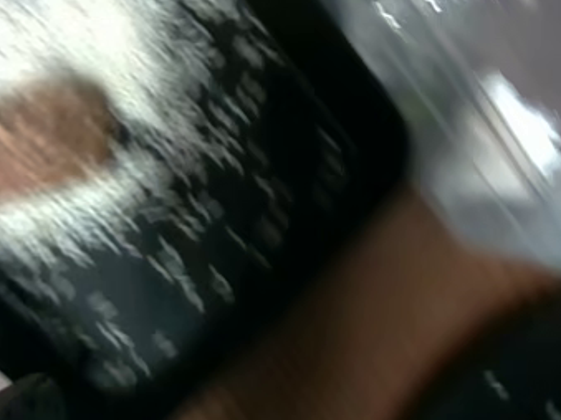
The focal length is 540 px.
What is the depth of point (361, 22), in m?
0.280
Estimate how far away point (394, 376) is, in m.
0.299
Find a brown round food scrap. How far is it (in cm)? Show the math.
Position in the image: (37, 133)
Endpoints: (18, 87), (46, 189)
Size in the image = √((46 − 18)² + (189 − 87)²) = 106 px
Real size ≈ 4.3 cm
Distance = focal length × real size ÷ size in the image = 540 × 4.3 ÷ 106 = 21.9 cm
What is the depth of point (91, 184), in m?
0.231
